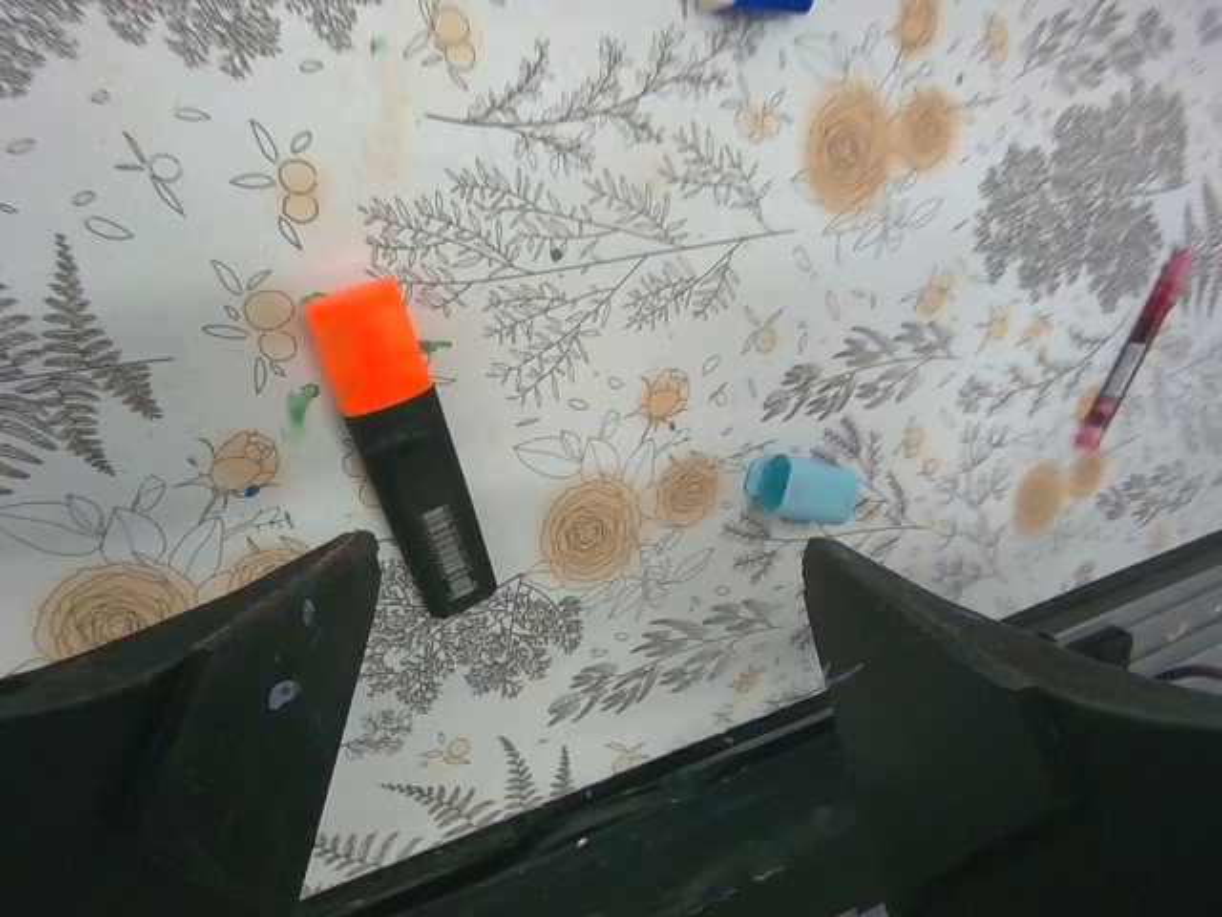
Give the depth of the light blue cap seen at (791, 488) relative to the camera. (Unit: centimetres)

The z-distance from the camera to the light blue cap seen at (791, 488) is 28.3 cm.

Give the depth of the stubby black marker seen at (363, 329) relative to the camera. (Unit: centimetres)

The z-distance from the camera to the stubby black marker seen at (363, 329) is 20.4 cm.

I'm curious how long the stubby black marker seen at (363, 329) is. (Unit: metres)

The longest measurement of the stubby black marker seen at (363, 329) is around 0.104 m.

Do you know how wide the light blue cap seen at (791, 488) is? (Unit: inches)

The width of the light blue cap seen at (791, 488) is 0.9 in.

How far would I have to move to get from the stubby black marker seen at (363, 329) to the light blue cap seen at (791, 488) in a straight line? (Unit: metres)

As the crow flies, the stubby black marker seen at (363, 329) to the light blue cap seen at (791, 488) is 0.165 m.

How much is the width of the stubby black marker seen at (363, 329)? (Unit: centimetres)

The stubby black marker seen at (363, 329) is roughly 2.6 cm across.

